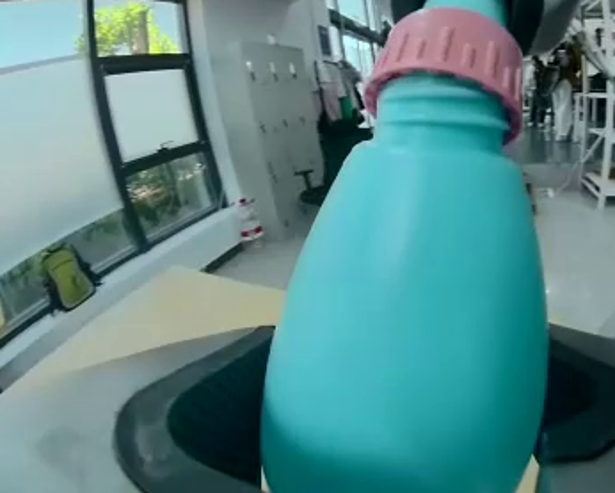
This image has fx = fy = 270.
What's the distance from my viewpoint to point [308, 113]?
approximately 2.77 m
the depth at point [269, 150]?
approximately 2.40 m
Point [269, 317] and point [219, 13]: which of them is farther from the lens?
point [219, 13]
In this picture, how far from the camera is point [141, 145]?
approximately 2.20 m
